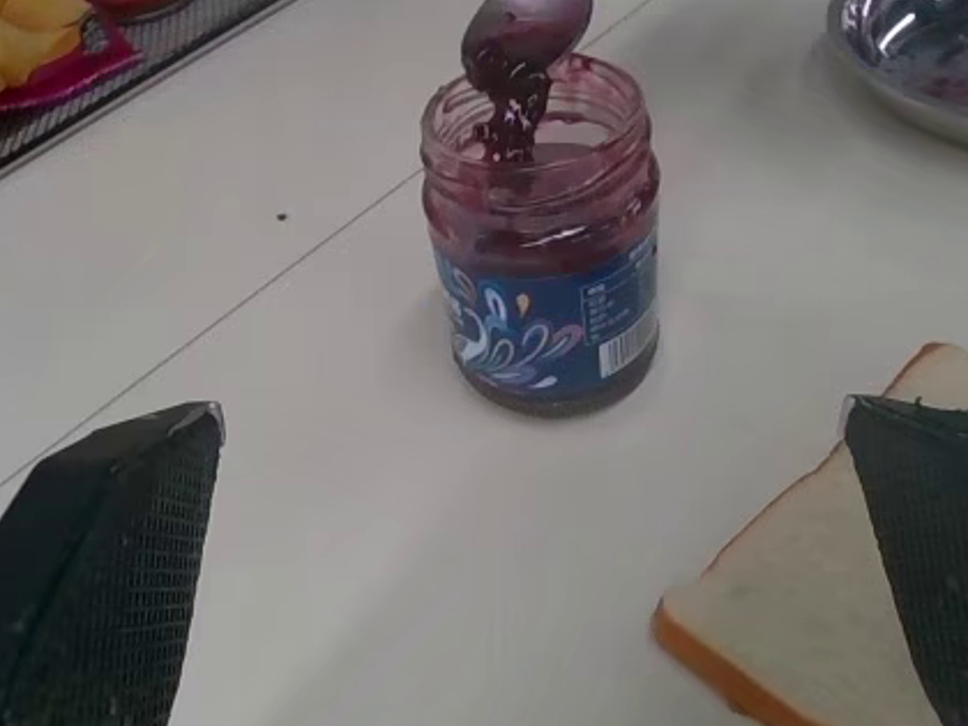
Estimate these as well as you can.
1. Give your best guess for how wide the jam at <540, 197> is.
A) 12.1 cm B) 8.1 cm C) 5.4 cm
C)
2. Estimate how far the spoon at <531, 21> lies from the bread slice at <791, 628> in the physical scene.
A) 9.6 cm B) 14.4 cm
B)
